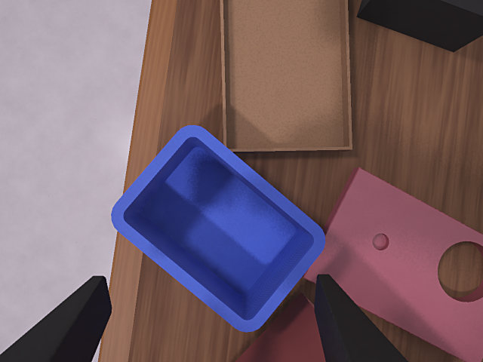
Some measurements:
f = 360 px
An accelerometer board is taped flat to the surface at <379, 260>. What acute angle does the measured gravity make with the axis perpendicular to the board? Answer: 0 degrees.
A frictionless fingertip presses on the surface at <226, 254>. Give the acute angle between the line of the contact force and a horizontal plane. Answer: 90 degrees.
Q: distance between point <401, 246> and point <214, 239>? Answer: 4.0 in.
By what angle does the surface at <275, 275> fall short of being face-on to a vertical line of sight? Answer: 90 degrees.
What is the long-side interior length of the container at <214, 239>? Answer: 2.8 in.
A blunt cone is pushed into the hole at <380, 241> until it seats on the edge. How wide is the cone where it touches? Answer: 0.4 in.
